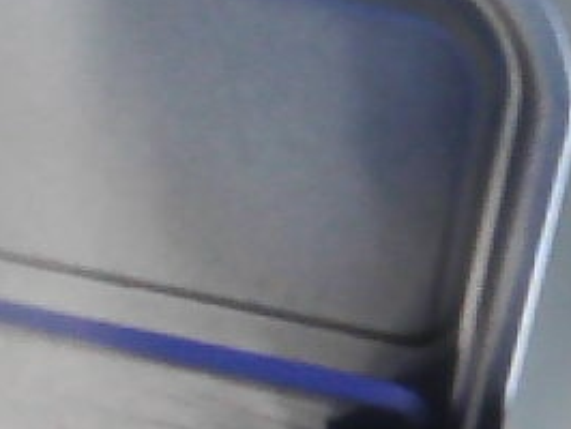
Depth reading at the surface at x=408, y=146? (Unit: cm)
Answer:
11.6 cm.
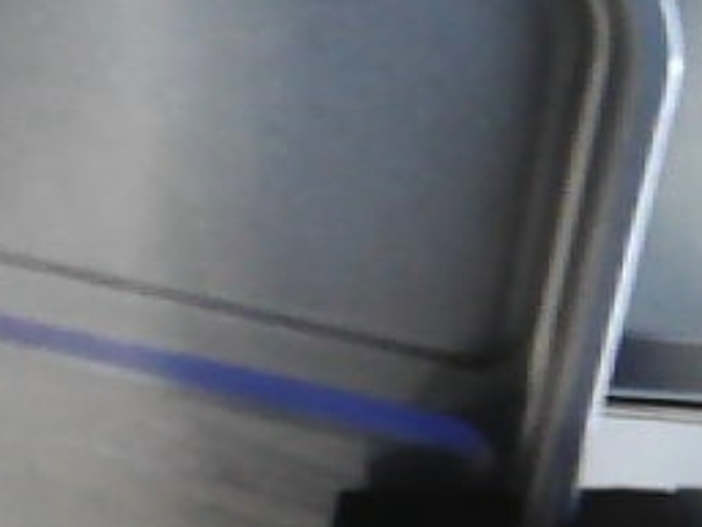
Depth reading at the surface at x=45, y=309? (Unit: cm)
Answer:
13.7 cm.
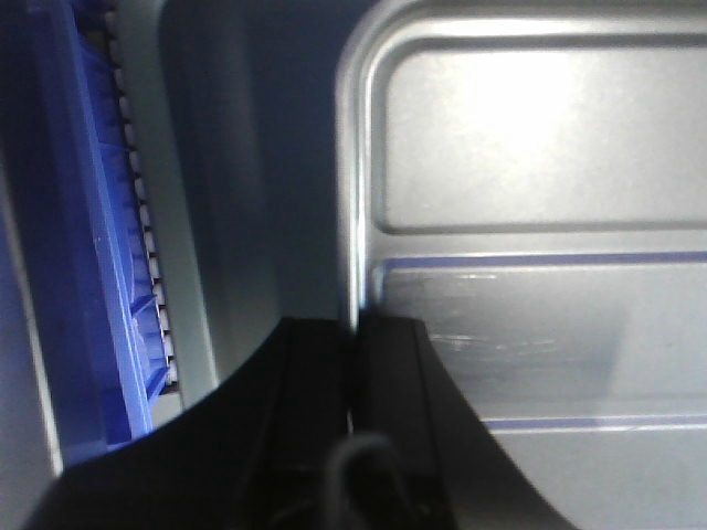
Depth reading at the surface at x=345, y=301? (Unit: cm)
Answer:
10.9 cm.
